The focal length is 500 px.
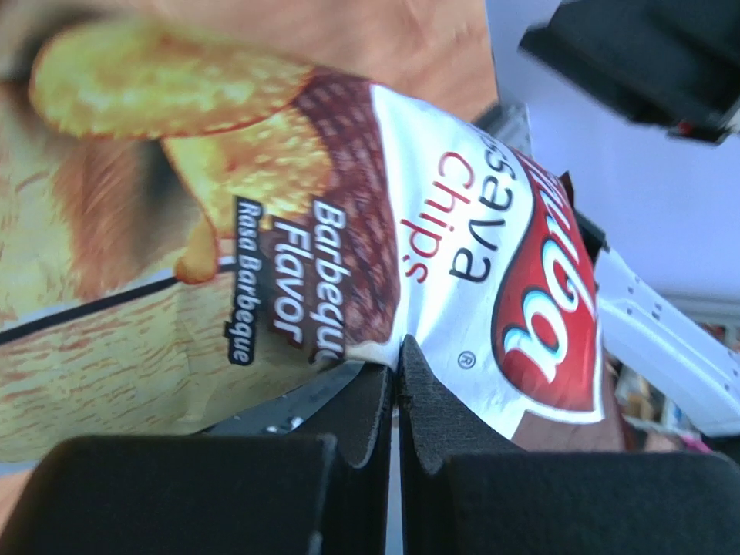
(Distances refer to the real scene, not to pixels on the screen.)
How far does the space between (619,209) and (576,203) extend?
0.186 feet

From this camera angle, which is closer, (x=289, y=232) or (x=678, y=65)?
(x=289, y=232)

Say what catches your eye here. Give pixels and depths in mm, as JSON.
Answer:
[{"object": "brown bag", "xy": [455, 231], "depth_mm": 136}]

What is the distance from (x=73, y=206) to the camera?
106 mm

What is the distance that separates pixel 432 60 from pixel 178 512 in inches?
19.19

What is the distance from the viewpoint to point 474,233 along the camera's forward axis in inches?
5.45

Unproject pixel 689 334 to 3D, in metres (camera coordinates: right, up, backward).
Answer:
(0.264, -0.047, -0.395)

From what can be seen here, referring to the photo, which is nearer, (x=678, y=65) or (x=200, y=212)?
(x=200, y=212)

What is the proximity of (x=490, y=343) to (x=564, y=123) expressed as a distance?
57.9 centimetres

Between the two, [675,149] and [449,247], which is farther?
[675,149]

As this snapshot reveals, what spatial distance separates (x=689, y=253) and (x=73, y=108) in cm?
73.0

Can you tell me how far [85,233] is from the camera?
0.106m

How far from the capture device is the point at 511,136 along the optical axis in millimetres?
624

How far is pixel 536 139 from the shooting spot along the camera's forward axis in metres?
0.664

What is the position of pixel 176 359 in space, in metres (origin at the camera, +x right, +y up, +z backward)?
(-0.043, -0.018, -0.113)

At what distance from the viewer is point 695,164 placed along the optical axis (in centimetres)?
57.7

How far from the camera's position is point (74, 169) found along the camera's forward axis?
10.7 centimetres

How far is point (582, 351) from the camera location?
0.153 metres
